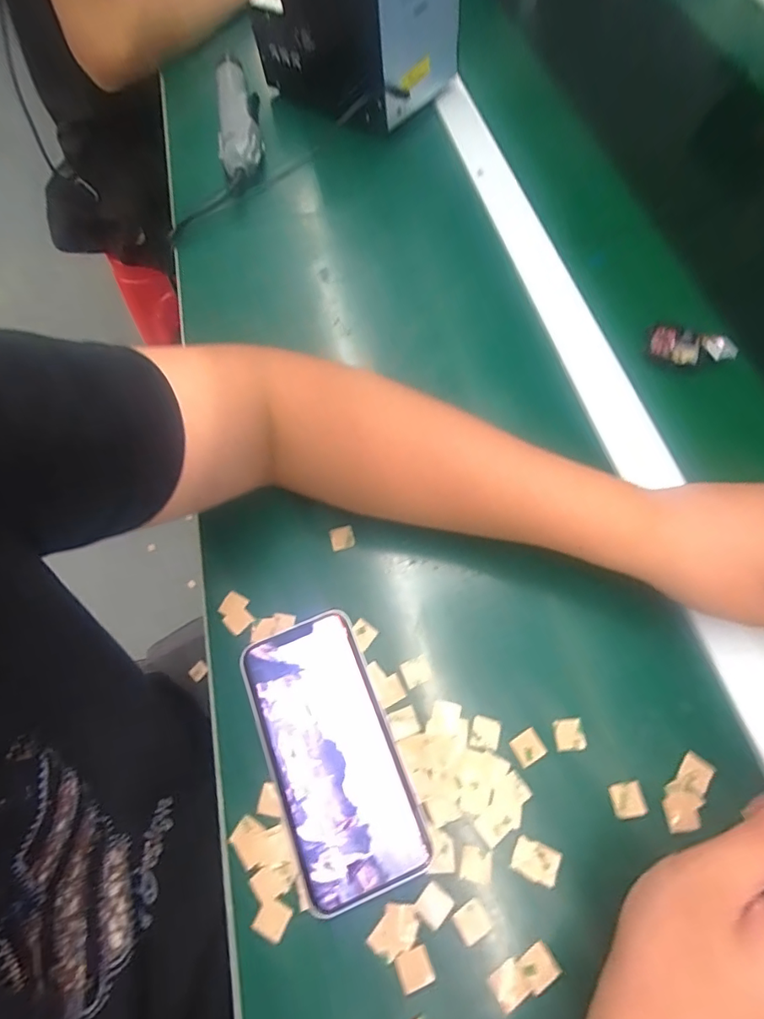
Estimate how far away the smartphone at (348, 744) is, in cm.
28.3
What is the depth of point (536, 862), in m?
0.257
